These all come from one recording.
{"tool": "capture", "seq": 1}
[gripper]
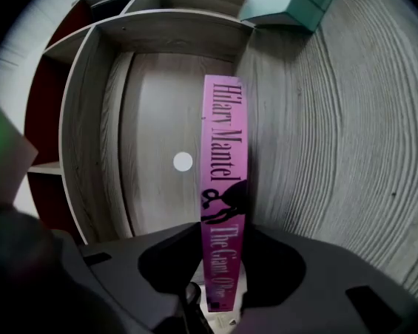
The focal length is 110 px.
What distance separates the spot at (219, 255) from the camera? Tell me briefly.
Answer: Its depth is about 8.2 cm.
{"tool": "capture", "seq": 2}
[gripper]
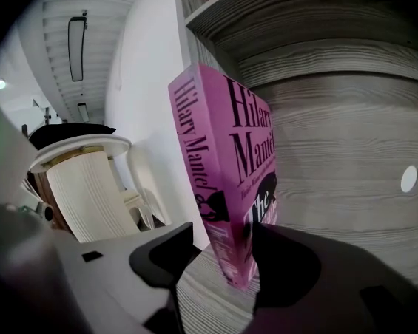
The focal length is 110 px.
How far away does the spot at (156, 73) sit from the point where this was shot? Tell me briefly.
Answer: It's 35.0 cm away.
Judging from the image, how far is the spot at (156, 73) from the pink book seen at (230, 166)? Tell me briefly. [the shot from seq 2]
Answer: Just about 51.3 cm.
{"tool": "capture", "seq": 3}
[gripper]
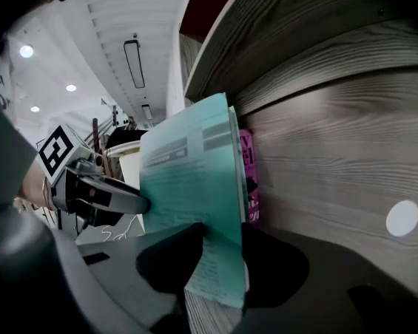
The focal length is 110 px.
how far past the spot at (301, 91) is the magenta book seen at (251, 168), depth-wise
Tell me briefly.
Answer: About 13.8 cm further away.
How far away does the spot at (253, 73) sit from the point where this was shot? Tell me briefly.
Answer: It's roughly 15.1 cm from the lens.
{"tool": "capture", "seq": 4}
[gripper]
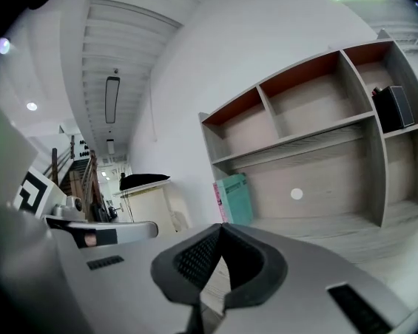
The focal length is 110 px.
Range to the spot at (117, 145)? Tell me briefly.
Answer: I'd estimate 333.4 cm.
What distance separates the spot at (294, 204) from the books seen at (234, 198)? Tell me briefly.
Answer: Approximately 27.0 cm.
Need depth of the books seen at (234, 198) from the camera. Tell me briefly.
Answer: Roughly 46.4 cm from the viewpoint.
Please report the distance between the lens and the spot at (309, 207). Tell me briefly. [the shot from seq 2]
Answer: Around 15.5 cm.
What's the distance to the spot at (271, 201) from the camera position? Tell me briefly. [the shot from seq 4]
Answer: Close to 46.4 cm.
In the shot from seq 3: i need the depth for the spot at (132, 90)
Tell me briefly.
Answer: About 226.5 cm.
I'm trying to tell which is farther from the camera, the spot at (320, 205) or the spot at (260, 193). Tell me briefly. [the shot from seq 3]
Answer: The spot at (260, 193) lies farther out.
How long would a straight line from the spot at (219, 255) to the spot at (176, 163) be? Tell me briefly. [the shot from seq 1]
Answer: About 23.8 cm, straight-line.
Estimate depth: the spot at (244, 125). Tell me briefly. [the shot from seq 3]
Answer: 25.4 cm or so.
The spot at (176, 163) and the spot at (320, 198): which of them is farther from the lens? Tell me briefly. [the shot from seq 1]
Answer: Looks like the spot at (176, 163).
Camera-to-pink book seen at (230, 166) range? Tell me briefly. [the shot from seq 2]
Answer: Roughly 7.0 cm from the viewpoint.
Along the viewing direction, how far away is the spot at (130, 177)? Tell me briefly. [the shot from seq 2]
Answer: Depth: 124.0 cm.
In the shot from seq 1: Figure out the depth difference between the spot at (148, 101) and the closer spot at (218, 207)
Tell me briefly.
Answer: 16.7 cm.
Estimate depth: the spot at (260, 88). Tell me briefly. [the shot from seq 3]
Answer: About 16.7 cm from the camera.
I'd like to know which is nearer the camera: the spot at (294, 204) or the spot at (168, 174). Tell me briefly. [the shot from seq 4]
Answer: The spot at (294, 204) is closer.
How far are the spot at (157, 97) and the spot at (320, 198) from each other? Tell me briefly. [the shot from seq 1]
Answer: They're about 34.5 cm apart.
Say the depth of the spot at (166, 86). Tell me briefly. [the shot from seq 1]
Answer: Approximately 24.4 cm.
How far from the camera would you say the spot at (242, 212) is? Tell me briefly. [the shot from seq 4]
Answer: Its depth is about 48.0 cm.
